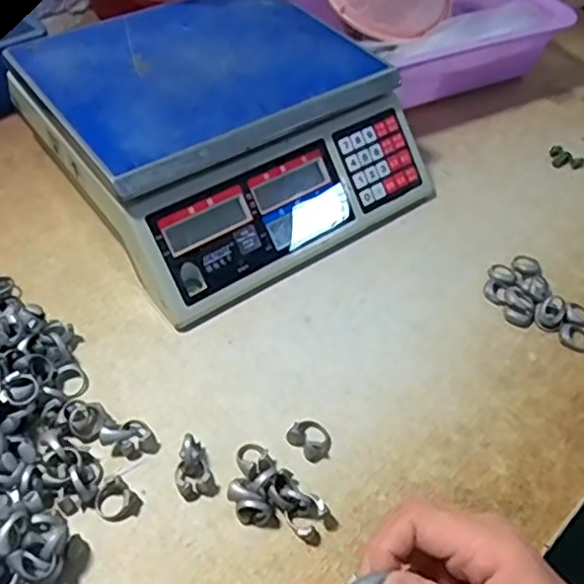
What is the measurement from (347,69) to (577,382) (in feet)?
1.036

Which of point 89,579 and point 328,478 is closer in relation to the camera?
point 89,579

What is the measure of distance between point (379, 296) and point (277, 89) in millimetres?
193

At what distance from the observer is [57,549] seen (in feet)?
1.187

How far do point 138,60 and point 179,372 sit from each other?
0.906 feet

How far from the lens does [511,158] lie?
2.170 ft

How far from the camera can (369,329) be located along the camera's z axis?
0.502 m

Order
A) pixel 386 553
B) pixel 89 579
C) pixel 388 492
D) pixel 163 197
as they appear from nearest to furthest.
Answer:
pixel 386 553, pixel 89 579, pixel 388 492, pixel 163 197

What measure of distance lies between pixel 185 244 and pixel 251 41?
22.0 centimetres

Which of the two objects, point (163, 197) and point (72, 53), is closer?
point (163, 197)

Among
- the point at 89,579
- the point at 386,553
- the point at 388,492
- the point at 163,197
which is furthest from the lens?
the point at 163,197

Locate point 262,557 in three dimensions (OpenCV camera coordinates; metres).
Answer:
(-0.017, 0.158, 0.385)

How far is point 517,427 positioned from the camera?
0.454 m

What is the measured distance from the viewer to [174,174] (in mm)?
471

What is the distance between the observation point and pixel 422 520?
0.873 ft

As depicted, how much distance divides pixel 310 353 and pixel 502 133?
1.204 ft

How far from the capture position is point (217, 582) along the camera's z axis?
375 mm

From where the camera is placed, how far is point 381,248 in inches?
22.11

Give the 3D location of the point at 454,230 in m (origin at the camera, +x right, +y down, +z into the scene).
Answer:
(0.149, -0.057, 0.588)

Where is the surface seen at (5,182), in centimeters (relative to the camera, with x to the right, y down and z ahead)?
(-26.9, -10.3, 59.0)

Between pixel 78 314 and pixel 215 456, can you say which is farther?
pixel 78 314

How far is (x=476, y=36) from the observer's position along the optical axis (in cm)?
64.8

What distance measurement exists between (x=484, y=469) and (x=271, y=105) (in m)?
0.317
